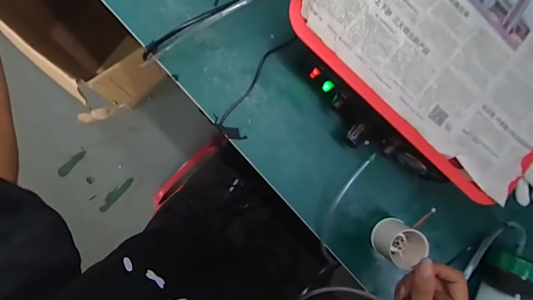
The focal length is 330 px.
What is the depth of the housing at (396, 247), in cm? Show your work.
Edge pixels: (378, 221), (427, 257)
Real span ≈ 8.3 cm
Apparent span = √((427 − 378)² + (257 − 221)²) = 61 px
Distance from the camera = focal length × real span / apparent span = 330 × 8.3 / 61 = 44.9 cm
